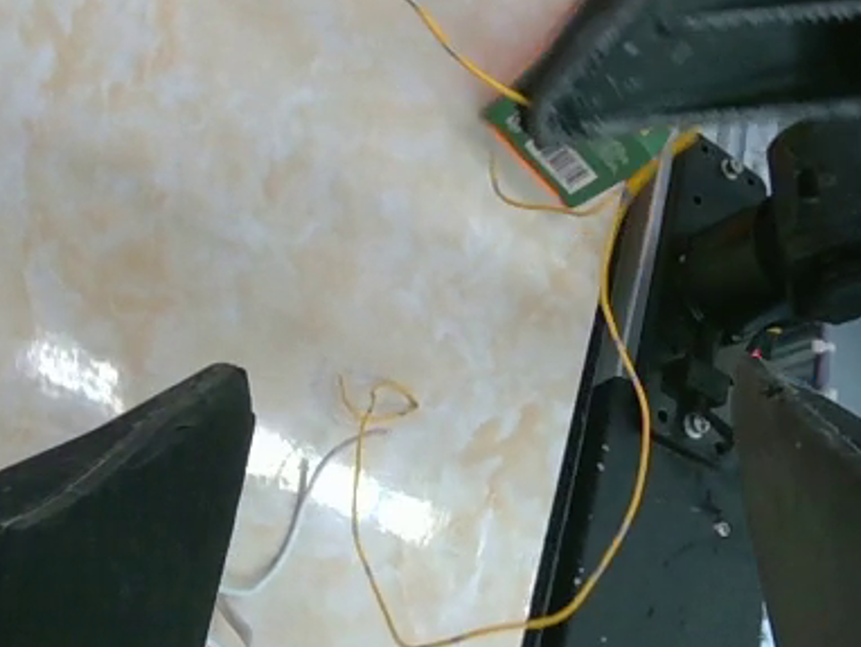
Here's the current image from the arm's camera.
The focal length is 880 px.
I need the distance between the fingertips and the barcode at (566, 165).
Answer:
Approximately 309 millimeters
